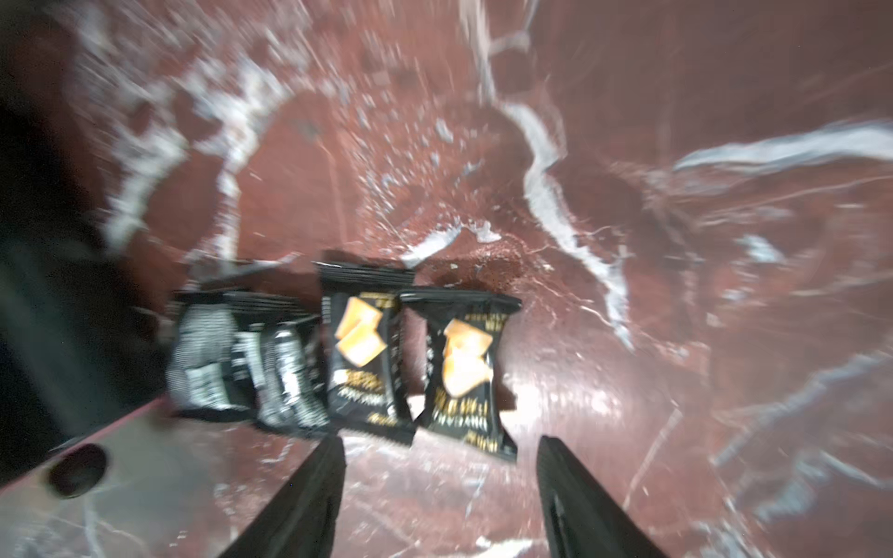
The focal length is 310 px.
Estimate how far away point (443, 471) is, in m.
0.179
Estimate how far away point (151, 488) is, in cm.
24.9
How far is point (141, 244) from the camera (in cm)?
20.0
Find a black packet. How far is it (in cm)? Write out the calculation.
Location: (466, 316)
Edges: (456, 438), (460, 290)
Size in the image = sqrt((460 - 456)^2 + (438 - 290)^2) = 148 px
Actual size: about 6.5 cm
Depth = focal length * actual size / size in the image = 310 * 6.5 / 148 = 13.6 cm
